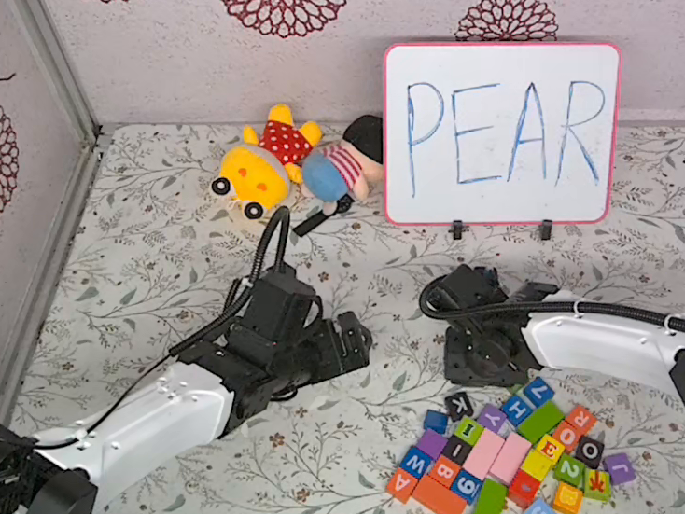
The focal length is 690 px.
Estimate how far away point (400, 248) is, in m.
1.08
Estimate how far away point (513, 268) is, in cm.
105.1
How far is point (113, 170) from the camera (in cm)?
118.4
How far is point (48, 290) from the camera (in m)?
1.05
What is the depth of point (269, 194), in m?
1.07
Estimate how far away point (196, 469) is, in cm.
85.9
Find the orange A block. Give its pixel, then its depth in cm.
(400, 484), 83.6 cm
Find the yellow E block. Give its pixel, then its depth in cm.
(539, 462), 84.4 cm
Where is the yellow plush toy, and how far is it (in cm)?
(257, 173), 107.6 cm
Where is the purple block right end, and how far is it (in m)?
(621, 467), 0.851 m
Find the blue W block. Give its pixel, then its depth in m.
(415, 462), 0.856 m
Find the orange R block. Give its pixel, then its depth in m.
(580, 421), 0.888 m
